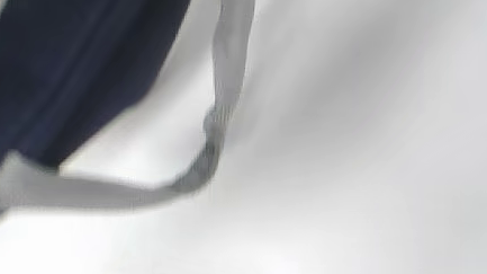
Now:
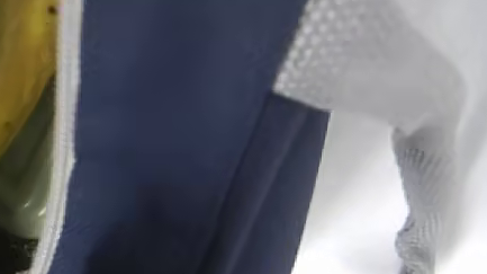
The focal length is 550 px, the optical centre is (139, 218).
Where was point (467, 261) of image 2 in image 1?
[258, 206]
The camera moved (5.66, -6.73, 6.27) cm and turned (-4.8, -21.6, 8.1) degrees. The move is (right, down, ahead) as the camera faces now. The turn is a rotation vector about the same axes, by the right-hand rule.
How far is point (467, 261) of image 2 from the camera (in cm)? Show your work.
Match in image 1: (258, 206)
Lens distortion: small
With the camera's turn undone = (258, 206) rotated by (4.8, 21.6, -8.1) degrees = (501, 117)
Disparity in y = 117 - 261 = -144 px
Pixels from centre = 117 - 218 = -101 px
Depth = (focal length * move down - pixels from centre * move ahead) / disparity = (550 * (-6.73) - (-101) * 6.27) / (-144) = (-3701.5 - (-633.27)) / (-144) = -3068.23 / (-144) = 21.3 cm
